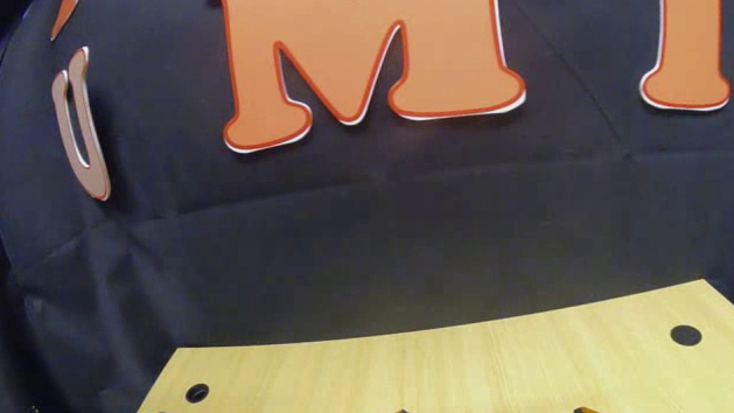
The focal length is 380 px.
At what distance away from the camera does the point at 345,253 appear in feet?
1.607

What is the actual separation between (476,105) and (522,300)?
0.338 metres

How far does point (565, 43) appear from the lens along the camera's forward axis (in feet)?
1.052

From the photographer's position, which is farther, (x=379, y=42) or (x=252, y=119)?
(x=252, y=119)

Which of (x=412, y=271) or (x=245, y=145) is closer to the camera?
(x=245, y=145)

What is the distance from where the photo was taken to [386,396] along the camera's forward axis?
44.7cm

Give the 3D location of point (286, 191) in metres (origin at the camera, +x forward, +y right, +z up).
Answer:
(0.452, -0.100, 0.022)

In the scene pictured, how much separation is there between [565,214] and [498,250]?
104 millimetres

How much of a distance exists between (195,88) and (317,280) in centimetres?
33.8

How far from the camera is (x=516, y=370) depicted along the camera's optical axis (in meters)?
0.424

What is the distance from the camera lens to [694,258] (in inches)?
16.81

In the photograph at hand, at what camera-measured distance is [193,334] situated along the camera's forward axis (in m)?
0.628

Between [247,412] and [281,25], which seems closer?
[281,25]

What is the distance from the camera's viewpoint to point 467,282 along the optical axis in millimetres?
498

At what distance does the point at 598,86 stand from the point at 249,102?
0.387 metres

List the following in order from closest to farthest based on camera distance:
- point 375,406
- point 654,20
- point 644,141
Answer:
point 654,20 → point 644,141 → point 375,406

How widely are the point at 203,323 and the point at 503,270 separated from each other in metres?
0.529

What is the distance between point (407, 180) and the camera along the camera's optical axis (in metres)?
0.427

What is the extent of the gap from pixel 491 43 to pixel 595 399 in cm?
48.2

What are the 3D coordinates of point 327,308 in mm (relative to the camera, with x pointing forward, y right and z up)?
(550, -66, -172)

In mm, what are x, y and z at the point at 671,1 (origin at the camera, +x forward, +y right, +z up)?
(259, 306, 294)

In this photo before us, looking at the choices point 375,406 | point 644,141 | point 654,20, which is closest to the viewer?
point 654,20

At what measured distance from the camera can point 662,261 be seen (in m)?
0.440
